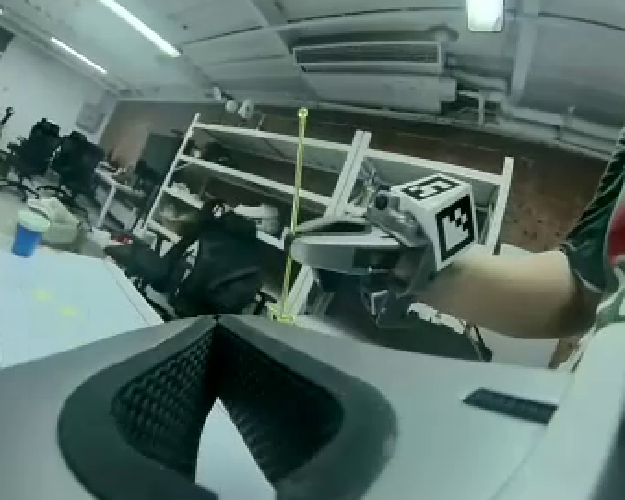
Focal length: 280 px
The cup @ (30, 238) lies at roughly 0.39 m from the camera.
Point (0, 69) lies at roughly 2.19 m from the camera.
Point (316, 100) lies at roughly 2.95 m from the camera.
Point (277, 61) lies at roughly 2.77 m from the camera.
